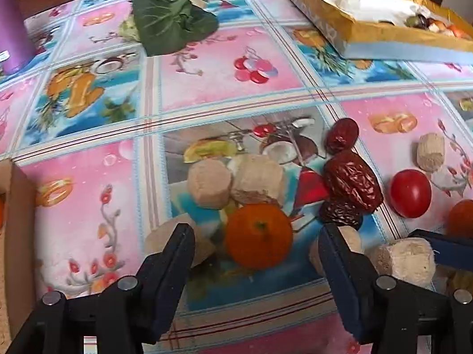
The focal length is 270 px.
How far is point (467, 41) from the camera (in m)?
0.261
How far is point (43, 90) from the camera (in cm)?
22.9
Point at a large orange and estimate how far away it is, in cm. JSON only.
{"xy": [258, 236], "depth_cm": 12.5}
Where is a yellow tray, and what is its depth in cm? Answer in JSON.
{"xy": [348, 36], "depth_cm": 24.2}
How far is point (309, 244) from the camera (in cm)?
15.1
